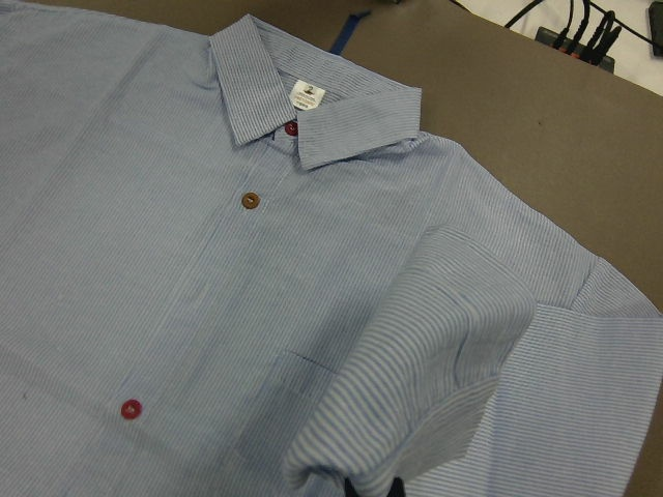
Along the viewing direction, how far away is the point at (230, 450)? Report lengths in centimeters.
31.8 centimeters
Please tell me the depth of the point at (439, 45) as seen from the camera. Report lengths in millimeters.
424 millimeters
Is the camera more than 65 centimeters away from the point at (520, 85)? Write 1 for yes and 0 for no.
0
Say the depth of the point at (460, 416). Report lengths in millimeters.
207 millimeters
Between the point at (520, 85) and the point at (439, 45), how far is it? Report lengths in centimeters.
7.9 centimeters
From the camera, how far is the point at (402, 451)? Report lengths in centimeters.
17.1 centimeters
